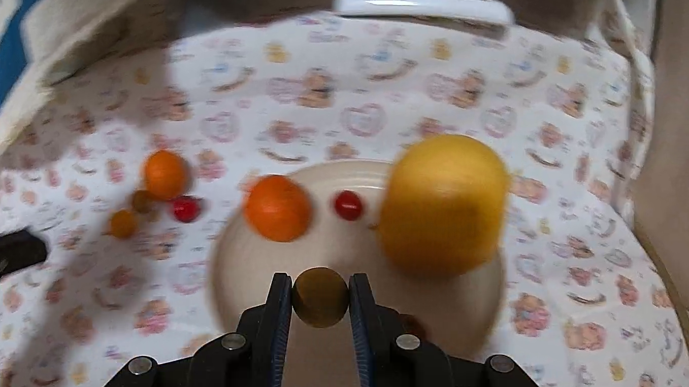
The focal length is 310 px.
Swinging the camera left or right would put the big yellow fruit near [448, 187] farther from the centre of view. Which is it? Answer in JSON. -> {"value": "left"}
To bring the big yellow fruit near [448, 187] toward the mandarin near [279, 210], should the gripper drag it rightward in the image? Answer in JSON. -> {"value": "no"}
